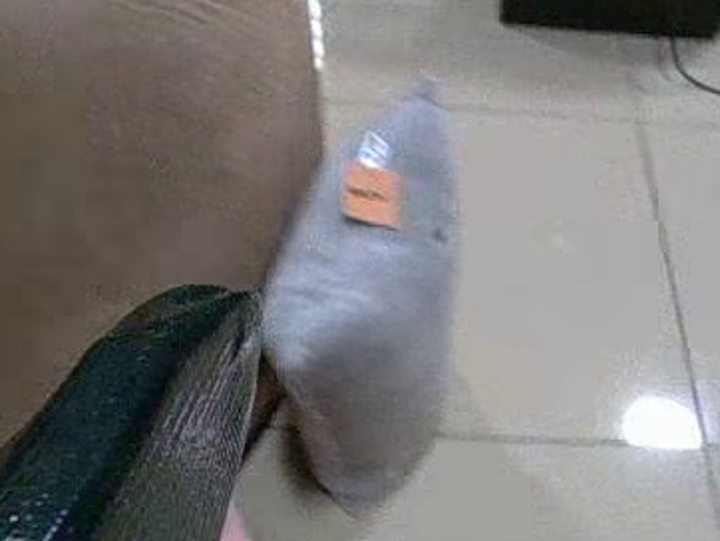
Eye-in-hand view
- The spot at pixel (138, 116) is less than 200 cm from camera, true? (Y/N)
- Y
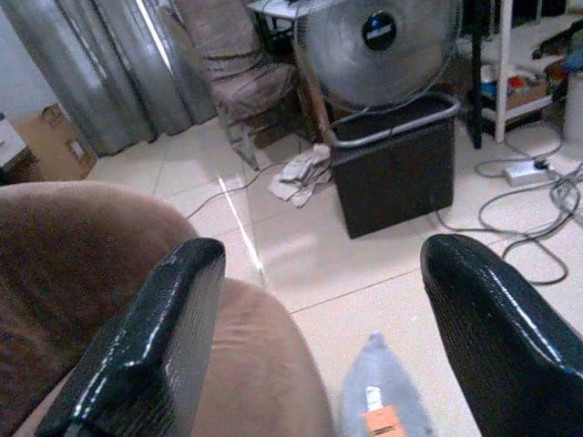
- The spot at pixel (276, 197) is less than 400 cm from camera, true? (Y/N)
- Y
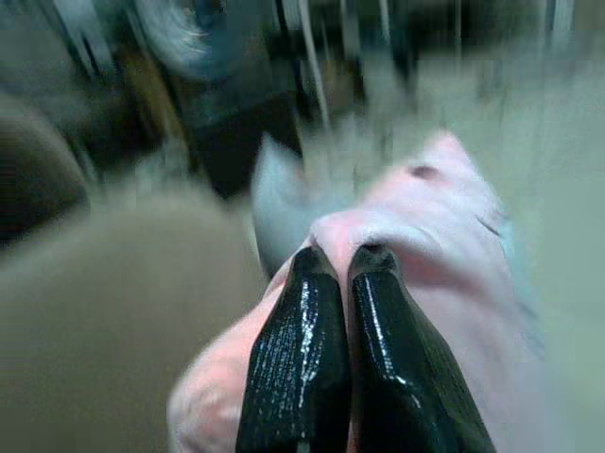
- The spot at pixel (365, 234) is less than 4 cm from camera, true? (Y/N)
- N
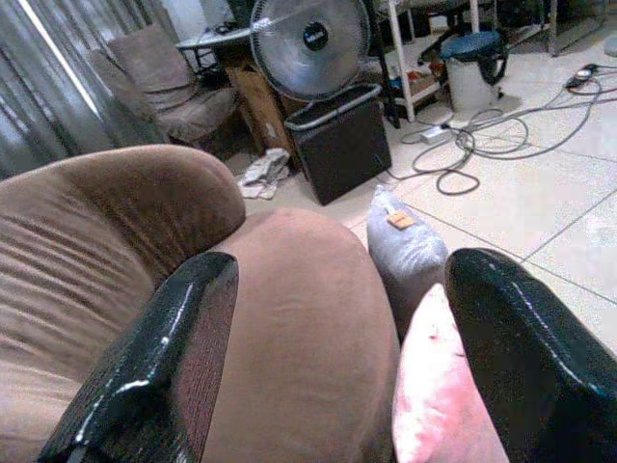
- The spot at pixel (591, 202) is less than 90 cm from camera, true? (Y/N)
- N
